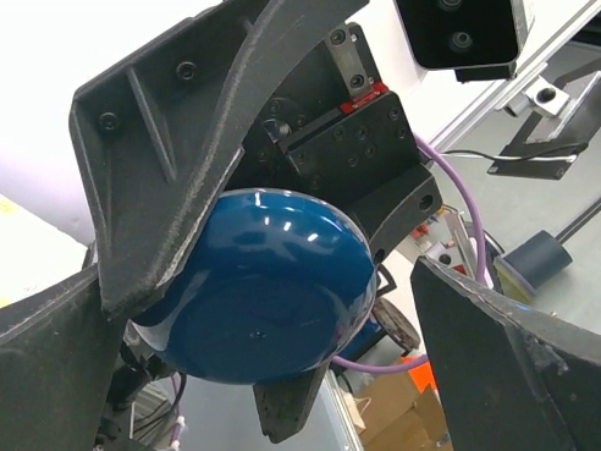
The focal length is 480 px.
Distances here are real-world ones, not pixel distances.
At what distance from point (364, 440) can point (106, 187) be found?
2.441m

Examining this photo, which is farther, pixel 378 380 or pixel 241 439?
pixel 378 380

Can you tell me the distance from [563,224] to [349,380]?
160.2 cm

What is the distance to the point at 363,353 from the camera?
277.5 centimetres

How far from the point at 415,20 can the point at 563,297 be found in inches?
115.87

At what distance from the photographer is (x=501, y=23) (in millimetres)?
172

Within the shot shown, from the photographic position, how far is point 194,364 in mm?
136

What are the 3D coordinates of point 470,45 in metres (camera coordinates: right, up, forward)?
(0.065, 0.069, 0.184)

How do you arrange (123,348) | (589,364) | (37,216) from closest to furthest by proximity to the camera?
(589,364), (123,348), (37,216)

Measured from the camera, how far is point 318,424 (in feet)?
2.735

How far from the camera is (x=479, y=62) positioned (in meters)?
0.187

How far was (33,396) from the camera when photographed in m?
0.088

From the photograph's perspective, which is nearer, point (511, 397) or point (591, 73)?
point (511, 397)

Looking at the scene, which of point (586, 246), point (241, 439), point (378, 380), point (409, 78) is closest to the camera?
point (241, 439)

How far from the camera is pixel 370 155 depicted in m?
0.200

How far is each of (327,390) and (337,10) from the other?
92.4 centimetres

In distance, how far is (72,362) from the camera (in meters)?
0.105

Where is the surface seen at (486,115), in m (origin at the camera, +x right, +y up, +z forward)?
(0.296, 0.175, 0.768)

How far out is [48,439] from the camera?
0.308 feet

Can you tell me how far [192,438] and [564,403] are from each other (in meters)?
0.567

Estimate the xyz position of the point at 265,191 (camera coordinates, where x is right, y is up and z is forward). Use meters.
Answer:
(-0.009, 0.009, 0.125)

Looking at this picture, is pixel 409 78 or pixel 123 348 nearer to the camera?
pixel 123 348

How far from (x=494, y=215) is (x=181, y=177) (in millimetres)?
3404
